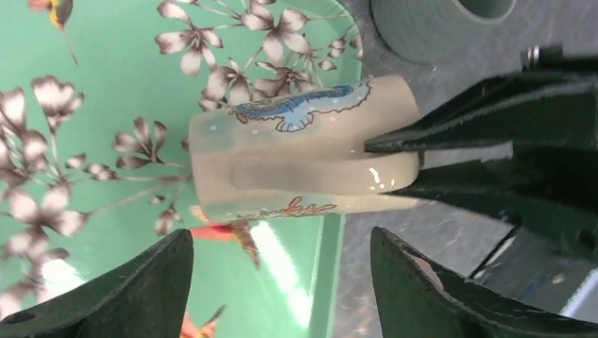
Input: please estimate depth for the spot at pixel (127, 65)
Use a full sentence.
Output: The camera is separated from the spot at pixel (127, 65) by 298 mm.
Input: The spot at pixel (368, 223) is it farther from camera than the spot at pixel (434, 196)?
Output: Yep.
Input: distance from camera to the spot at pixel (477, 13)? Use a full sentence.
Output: Seen from the camera, the spot at pixel (477, 13) lies at a depth of 383 mm.
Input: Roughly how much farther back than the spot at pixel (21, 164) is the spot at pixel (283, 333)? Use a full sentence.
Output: How much farther the spot at pixel (283, 333) is than the spot at pixel (21, 164) from the camera: 64 mm.
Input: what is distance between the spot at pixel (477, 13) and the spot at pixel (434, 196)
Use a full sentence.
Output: The spot at pixel (477, 13) and the spot at pixel (434, 196) are 257 mm apart.
